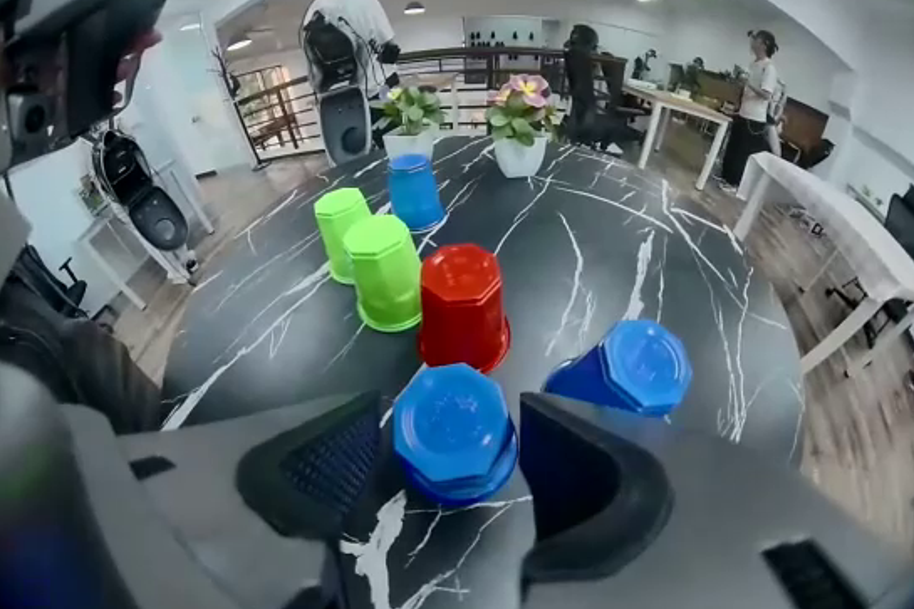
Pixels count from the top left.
What is the true length of the blue cup seen at (413, 190), not its size in pixels, in cm?

9.0

How far are the green cup seen at (379, 245) and the red cup seen at (465, 326) from each other, in cm?

7.9

Depth-wise, which is further back, the blue cup seen at (413, 190) or the green cup seen at (379, 245)?

blue cup

Jaw opening for the blue cup seen at (413, 190), in cm?

5.5

Estimate how far from the lens the red cup seen at (465, 326) is. [cm]

14.2

